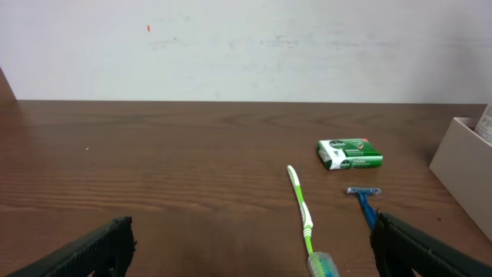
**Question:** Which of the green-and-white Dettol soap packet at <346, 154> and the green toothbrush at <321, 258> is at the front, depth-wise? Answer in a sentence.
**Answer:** Checking the green-and-white Dettol soap packet at <346, 154> against the green toothbrush at <321, 258>, the one with less depth is the green toothbrush.

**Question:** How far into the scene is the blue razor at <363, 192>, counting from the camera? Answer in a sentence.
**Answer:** From the lens, the blue razor at <363, 192> is about 33.9 cm away.

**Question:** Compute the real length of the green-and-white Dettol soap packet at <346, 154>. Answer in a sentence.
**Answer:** A ruler laid along the green-and-white Dettol soap packet at <346, 154> would read about 9.3 cm.

